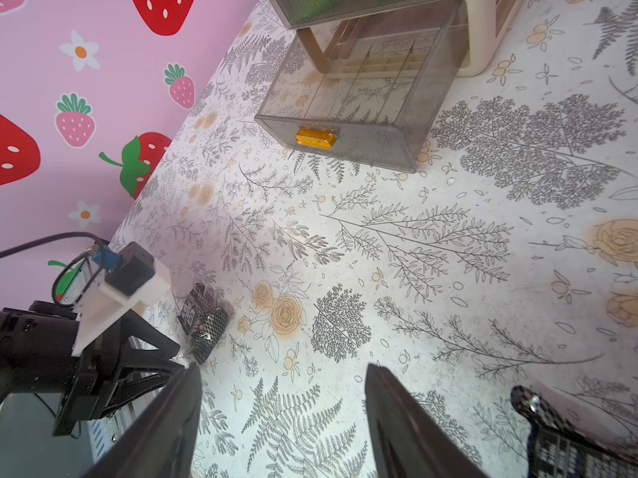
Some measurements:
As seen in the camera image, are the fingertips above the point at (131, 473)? Yes.
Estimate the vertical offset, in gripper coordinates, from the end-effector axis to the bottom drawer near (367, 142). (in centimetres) Up: 4.4 cm.
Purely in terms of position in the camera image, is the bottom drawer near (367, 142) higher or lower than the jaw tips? Higher.
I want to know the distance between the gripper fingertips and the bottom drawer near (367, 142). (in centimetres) 21.8 cm.
